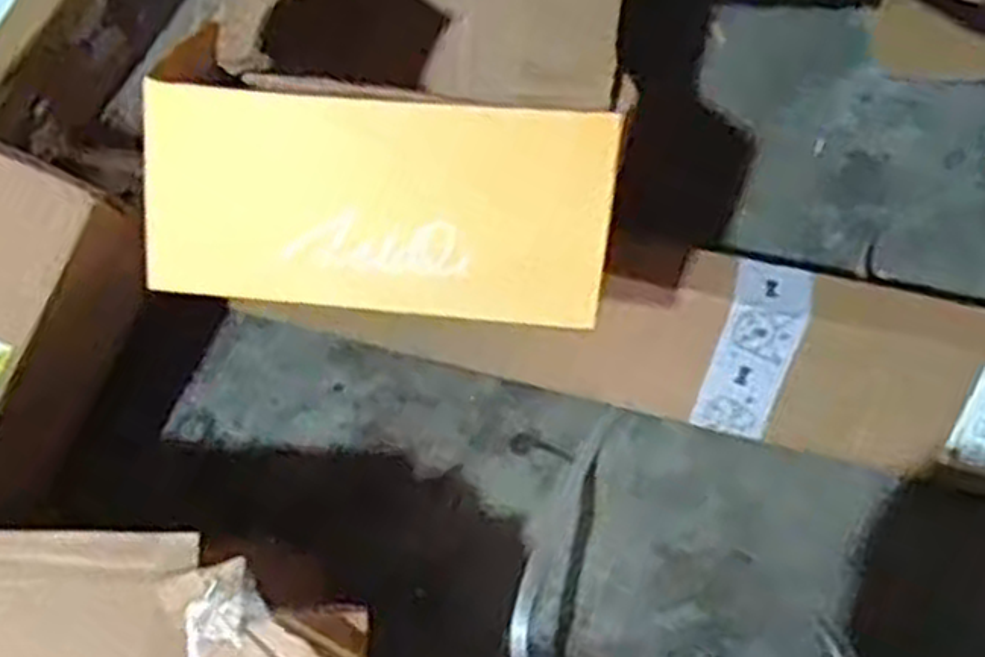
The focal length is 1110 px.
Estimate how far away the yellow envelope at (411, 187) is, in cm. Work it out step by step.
Edge pixels: (144, 190), (609, 223)
True span ≈ 22.0 cm
Span in the image = √((609 − 144)² + (223 − 190)²) = 466 px
Distance from the camera = focal length × true span ÷ span in the image = 1110 × 22.0 ÷ 466 = 52.4 cm
